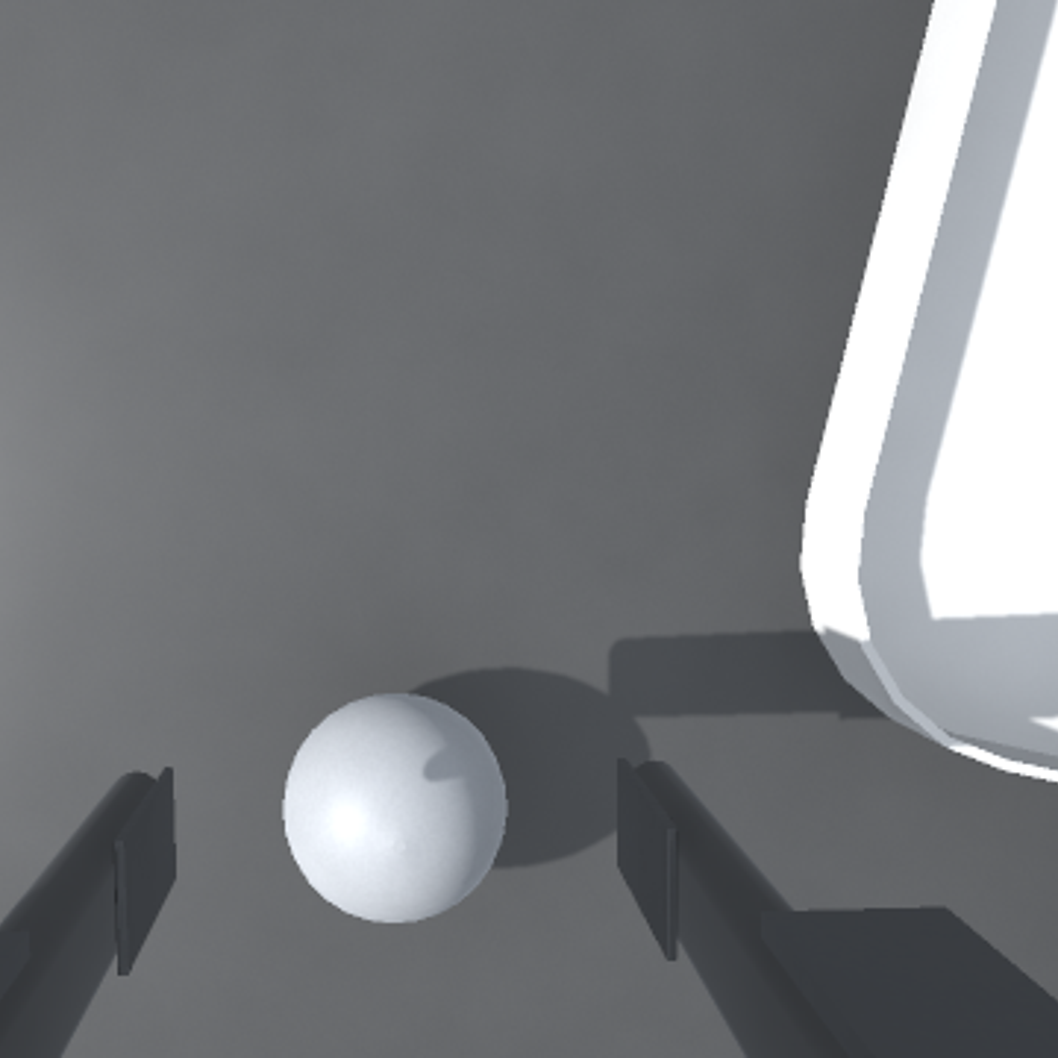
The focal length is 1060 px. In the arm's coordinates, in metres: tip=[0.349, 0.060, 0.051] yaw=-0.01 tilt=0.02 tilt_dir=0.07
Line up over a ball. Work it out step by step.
Ball: at (395, 806)
Spot straight below the gripper: (390, 730)
Offset right in the picture ≈ 0.000 m
Offset up in the picture ≈ -0.012 m
Picture right, in the arm's axes = (cos(yaw), sin(yaw)) = (cos(-0.01), sin(-0.01)) = (1.000, -0.010)
Picture up, in the arm's axes = (-sin(yaw), cos(yaw)) = (0.010, 1.000)
Move = offset right · picture right + offset up · picture up = 0.000 · (1.000, -0.010) + (-0.012) · (0.010, 1.000) = (0.000, -0.012) m
Goal = tip + move = (0.349, 0.060) + (0.000, -0.012) = (0.349, 0.048) m
Distance to move = √(0.000² + (-0.012)²) = 0.012 m
Lined up before moving (within 0.02 m)? 0.012 < 0.02, so yes
